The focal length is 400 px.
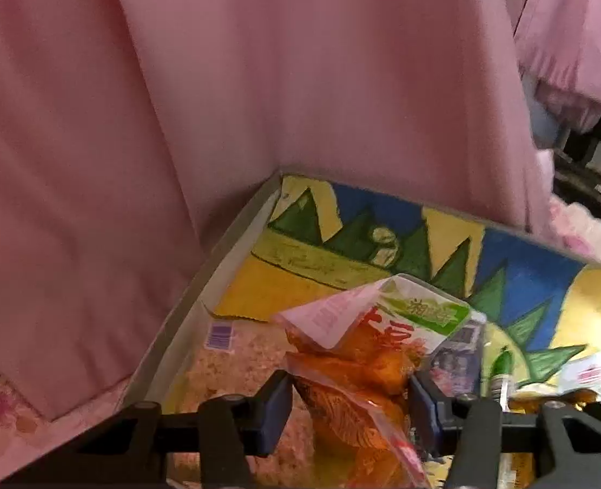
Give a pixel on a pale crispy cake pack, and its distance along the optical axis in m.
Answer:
(234, 373), 0.212 m

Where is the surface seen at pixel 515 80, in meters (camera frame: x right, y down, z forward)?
(0.153, -0.125, 0.247)

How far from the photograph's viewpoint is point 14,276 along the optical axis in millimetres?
241

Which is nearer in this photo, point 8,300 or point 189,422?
point 189,422

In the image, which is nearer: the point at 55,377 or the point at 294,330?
the point at 294,330

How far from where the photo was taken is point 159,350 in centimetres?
21.7

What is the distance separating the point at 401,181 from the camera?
33.4 cm

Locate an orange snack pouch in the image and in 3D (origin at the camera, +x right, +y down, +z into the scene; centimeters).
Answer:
(364, 384), at (2.1, 4.7, 12.9)

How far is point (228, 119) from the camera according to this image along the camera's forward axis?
0.269m

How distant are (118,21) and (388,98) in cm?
20.9

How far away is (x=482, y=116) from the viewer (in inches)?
10.20

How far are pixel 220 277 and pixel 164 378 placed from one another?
0.087m

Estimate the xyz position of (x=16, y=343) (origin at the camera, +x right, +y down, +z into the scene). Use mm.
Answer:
(-200, 61, 221)

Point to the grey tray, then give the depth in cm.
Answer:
[185, 308], 24.2 cm

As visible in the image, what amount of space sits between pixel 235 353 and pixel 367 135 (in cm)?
20.3

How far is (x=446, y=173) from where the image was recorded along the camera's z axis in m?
0.317

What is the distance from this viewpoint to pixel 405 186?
0.335 metres

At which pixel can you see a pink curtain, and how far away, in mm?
[185,70], 223 mm

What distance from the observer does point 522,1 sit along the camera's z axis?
44.4 cm

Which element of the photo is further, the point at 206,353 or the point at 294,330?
the point at 206,353

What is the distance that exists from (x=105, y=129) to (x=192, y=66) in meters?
0.076
